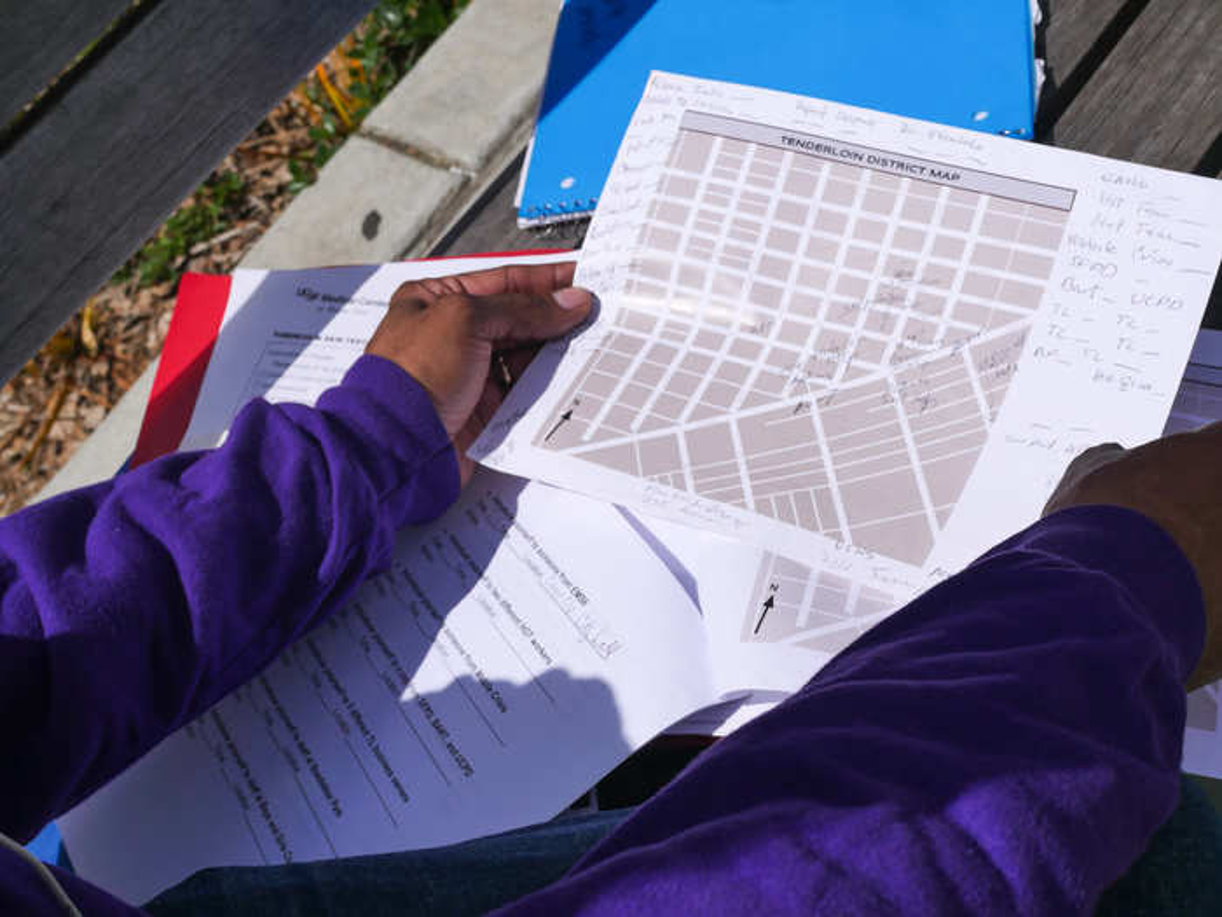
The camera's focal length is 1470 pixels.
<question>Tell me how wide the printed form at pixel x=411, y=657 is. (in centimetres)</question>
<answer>My estimate is 24.6 centimetres.</answer>
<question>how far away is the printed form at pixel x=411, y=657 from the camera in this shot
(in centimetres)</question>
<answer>That's 69.1 centimetres.</answer>
